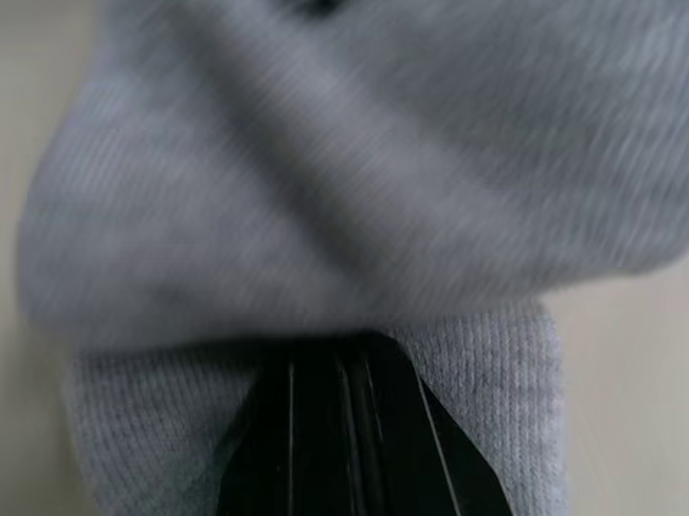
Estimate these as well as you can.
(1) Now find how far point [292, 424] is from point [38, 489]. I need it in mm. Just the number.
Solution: 45
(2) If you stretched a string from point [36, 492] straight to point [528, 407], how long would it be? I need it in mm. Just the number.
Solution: 74
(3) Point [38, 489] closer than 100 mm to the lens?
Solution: Yes
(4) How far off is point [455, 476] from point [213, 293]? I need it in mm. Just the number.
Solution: 35
